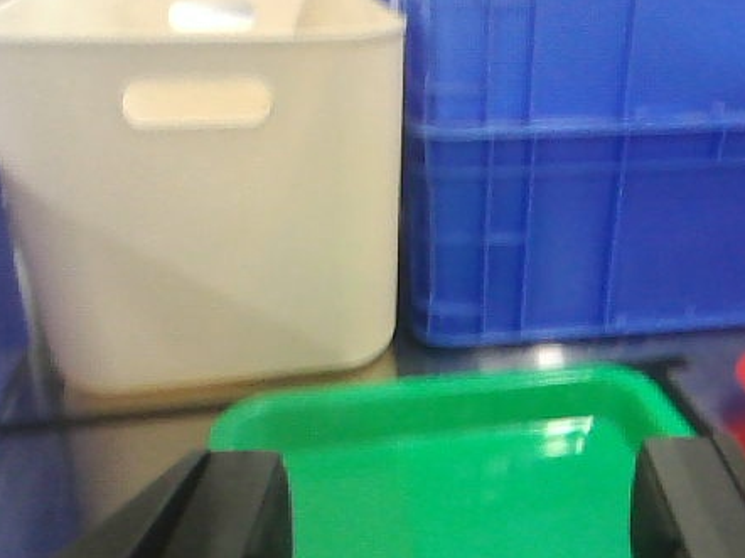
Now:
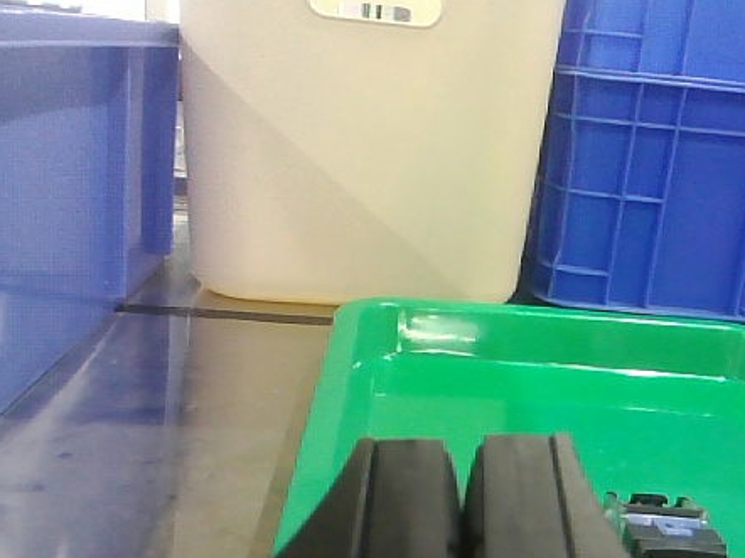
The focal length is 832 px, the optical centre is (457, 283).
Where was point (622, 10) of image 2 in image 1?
[464, 62]
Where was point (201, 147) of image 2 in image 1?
[36, 260]
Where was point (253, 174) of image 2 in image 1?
[101, 284]
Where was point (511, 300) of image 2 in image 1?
[391, 348]
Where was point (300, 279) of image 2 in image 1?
[172, 369]
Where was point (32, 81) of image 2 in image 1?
out of view
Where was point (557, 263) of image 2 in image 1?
[432, 303]
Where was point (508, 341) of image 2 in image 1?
[383, 424]
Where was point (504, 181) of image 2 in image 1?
[365, 248]
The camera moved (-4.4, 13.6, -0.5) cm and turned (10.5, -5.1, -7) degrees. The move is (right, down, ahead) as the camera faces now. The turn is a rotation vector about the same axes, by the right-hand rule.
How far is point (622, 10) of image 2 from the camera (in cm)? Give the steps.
Same point in image 1: (464, 62)
Lens distortion: small
With the camera's turn undone = (464, 62) rotated by (-10.5, 5.1, 7) degrees = (554, 225)
Shift in y = 225 − 10 = 215 px
Pixels from centre = 225 − 283 = -58 px
Depth = (focal length × move down − pixels from centre × move ahead) / shift = (832 × 13.6 − (-58) × (-0.5)) / 215 = (11315.2 − 29) / 215 = 11286.2 / 215 = 52.5 cm
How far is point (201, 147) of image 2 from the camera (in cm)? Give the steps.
Same point in image 1: (36, 260)
Lens distortion: small
With the camera's turn undone = (36, 260) rotated by (-10.5, 5.1, 7) degrees = (119, 366)
Shift in y = 366 − 147 = 219 px
Pixels from centre = 366 − 283 = 83 px
Depth = (focal length × move down − pixels from centre × move ahead) / shift = (832 × 13.6 − 83 × (-0.5)) / 219 = (11315.2 − (-41.5)) / 219 = 11356.7 / 219 = 51.9 cm
